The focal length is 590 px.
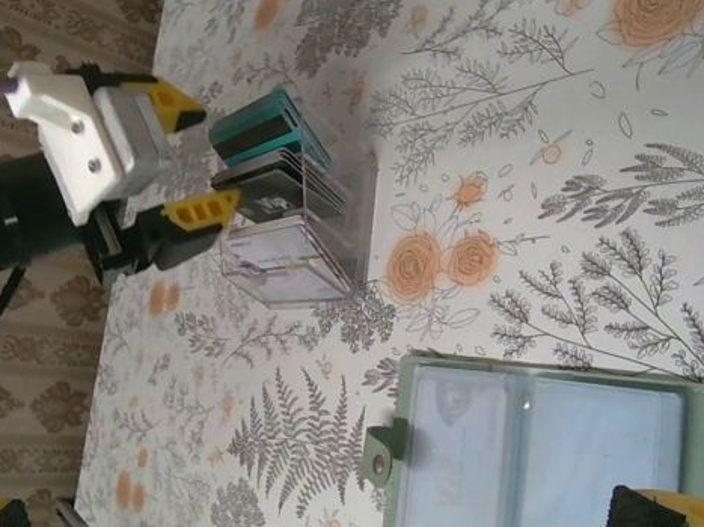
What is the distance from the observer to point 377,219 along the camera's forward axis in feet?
1.236

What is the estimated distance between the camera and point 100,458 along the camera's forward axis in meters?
0.649

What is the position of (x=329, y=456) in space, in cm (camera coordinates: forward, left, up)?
(36.7, 1.4, -12.3)

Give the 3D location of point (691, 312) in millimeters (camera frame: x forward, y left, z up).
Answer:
(233, -130, -19)

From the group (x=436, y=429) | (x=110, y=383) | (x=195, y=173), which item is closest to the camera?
(x=436, y=429)

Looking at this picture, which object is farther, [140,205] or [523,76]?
[140,205]

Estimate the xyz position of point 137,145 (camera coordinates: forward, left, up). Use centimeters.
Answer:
(26.2, 9.7, 5.3)

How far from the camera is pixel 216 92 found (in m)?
0.595

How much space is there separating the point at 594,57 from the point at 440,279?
130mm

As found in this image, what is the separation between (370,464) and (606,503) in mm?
117

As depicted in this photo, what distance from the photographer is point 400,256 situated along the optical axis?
1.165ft

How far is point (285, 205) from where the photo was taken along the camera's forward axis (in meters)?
0.369

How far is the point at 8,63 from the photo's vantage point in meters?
0.704

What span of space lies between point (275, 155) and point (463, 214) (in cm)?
11.6

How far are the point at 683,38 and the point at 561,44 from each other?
2.28 inches

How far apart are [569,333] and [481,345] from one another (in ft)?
0.153

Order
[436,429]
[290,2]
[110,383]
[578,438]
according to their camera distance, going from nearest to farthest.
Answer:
[578,438] < [436,429] < [290,2] < [110,383]

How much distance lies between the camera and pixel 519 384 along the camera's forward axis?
0.271 m

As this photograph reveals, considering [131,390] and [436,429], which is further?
[131,390]

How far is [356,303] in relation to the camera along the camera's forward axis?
1.232 feet

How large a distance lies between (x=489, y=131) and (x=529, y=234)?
66mm

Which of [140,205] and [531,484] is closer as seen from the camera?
[531,484]

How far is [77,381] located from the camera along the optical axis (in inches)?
29.62
